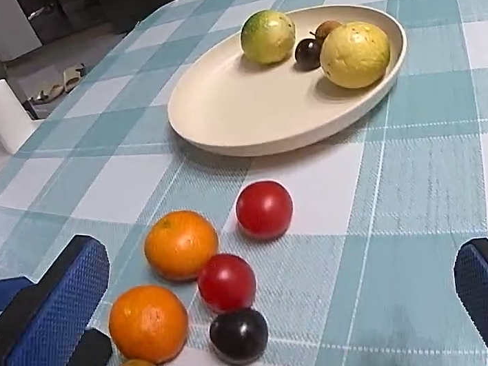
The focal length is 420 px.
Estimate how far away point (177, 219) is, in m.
0.23
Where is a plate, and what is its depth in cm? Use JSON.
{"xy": [233, 105], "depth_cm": 36.1}
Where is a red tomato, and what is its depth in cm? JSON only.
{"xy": [263, 207], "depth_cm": 22.9}
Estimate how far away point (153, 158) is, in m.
0.35
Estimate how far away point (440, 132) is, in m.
0.26
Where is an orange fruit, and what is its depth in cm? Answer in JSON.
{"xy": [149, 322], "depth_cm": 18.1}
